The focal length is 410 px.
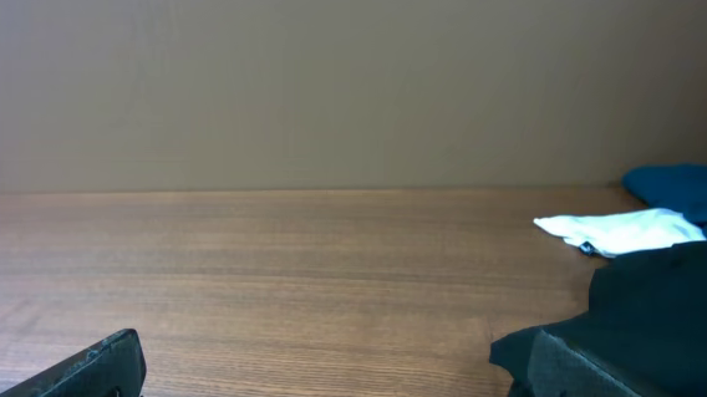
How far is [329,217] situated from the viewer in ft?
1.839

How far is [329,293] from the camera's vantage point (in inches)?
16.13

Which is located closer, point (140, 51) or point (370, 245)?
point (370, 245)

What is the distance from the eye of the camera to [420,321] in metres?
0.365

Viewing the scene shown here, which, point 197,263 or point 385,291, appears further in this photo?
point 197,263

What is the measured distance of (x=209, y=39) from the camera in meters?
0.551

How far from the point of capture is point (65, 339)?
0.369 metres

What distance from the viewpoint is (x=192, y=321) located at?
38.2cm

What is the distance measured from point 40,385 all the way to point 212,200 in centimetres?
59.5

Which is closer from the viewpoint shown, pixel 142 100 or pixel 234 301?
pixel 234 301

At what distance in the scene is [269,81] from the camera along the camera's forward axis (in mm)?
570

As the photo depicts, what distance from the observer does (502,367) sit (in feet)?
1.016

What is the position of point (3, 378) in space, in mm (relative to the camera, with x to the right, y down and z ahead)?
(-295, 152, 330)

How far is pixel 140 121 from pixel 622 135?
2.316 ft

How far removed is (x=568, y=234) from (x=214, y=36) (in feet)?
1.701

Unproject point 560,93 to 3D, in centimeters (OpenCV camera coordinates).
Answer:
(27.6, -13.9, 54.2)

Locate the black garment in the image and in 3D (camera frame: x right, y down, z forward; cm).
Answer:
[680, 310], at (24.0, 8.2, 29.7)

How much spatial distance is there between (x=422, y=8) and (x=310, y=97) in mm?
189
